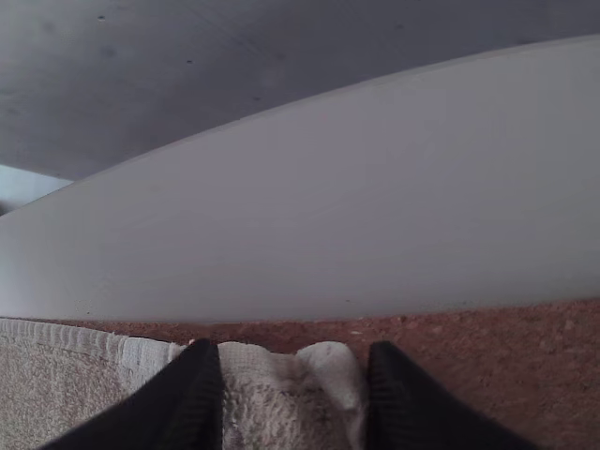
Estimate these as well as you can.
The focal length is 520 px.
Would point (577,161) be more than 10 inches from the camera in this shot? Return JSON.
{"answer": false}
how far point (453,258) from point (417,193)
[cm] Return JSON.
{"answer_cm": 2.0}
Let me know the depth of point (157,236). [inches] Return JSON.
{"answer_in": 6.9}
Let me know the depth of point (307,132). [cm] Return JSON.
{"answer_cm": 14.9}
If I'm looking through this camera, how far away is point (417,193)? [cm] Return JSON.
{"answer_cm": 13.3}
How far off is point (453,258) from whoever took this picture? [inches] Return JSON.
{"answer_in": 4.9}
